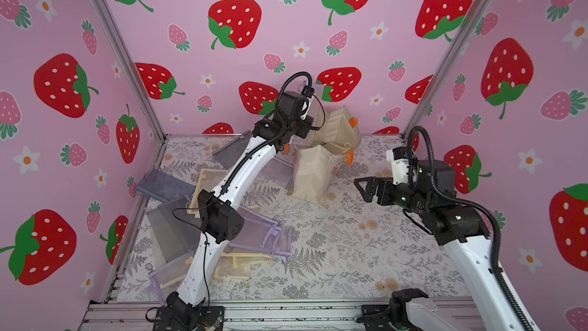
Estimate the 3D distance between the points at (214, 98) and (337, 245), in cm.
77.3
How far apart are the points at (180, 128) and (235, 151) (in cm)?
29.8
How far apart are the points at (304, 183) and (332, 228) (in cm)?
19.2
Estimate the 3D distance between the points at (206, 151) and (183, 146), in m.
0.12
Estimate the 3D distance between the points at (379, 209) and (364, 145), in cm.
33.7
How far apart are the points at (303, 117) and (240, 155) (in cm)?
47.0
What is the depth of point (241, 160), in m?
0.60
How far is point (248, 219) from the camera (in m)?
0.94
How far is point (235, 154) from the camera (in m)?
1.17
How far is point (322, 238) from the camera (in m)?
0.92
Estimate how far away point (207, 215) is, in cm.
59.8
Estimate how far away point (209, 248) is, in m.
0.62
